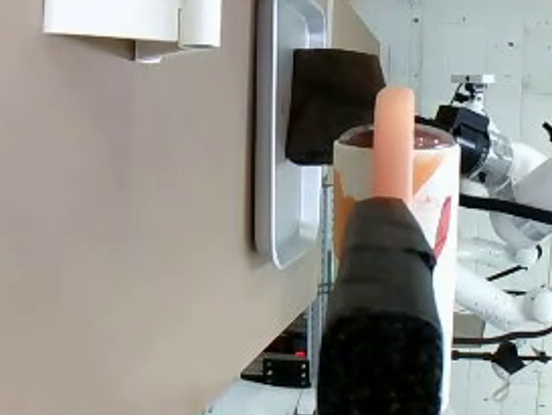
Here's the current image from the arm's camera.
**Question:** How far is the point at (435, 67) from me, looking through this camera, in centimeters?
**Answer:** Approximately 392.7 centimeters.

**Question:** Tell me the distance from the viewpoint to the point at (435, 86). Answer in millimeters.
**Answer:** Approximately 3935 millimeters.

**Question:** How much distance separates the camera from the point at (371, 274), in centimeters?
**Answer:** Approximately 10.3 centimeters.

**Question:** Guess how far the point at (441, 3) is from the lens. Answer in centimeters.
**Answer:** Approximately 388.4 centimeters.

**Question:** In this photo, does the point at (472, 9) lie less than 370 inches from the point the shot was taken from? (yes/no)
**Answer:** Yes.

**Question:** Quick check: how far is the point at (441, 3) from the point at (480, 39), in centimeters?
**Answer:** Approximately 29.4 centimeters.

